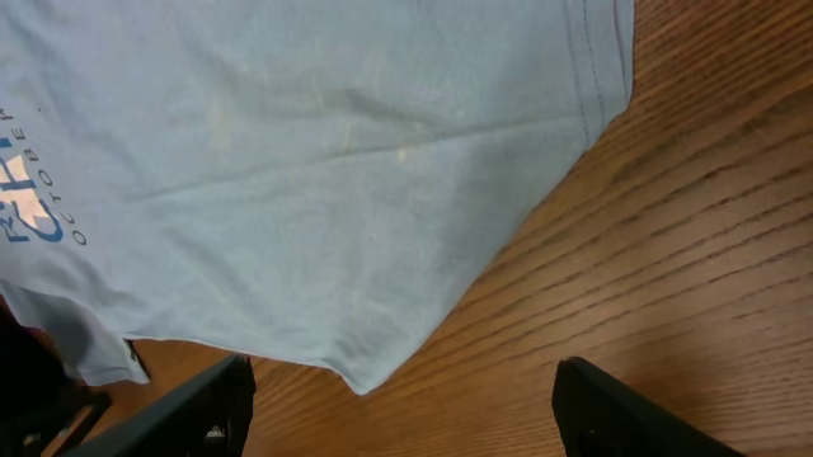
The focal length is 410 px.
### Would the gripper have to move left or right to meet the T-shirt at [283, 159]?
a. left
b. right
a

### In the approach direction, what's the distance between the fingertips and the T-shirt?
a. 15.2 cm
b. 33.2 cm
c. 72.5 cm
d. 158.4 cm
a

